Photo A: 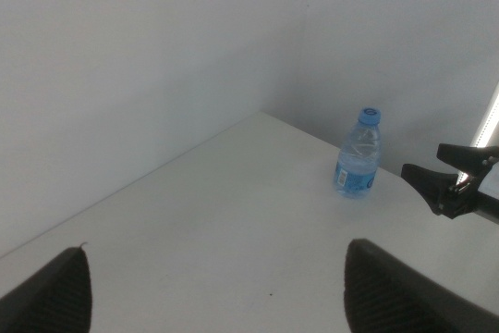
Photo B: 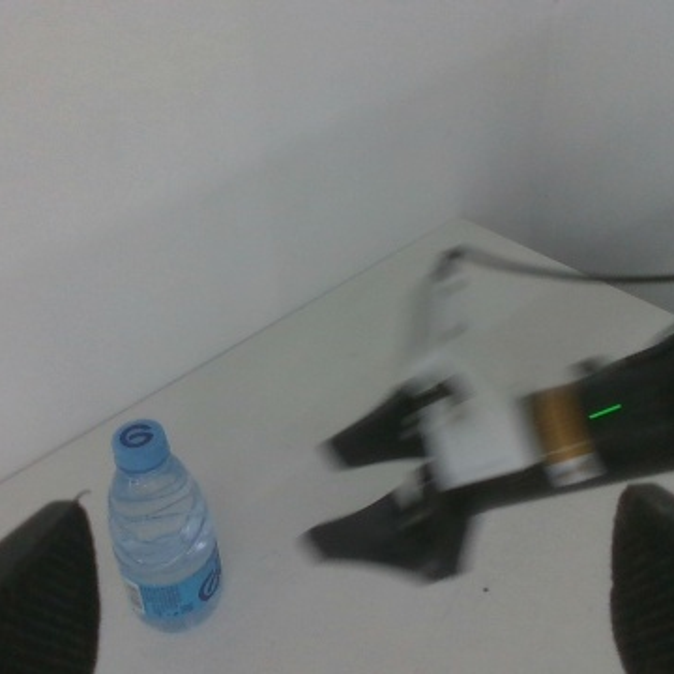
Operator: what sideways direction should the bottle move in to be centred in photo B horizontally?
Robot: Right
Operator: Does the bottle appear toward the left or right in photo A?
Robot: Right
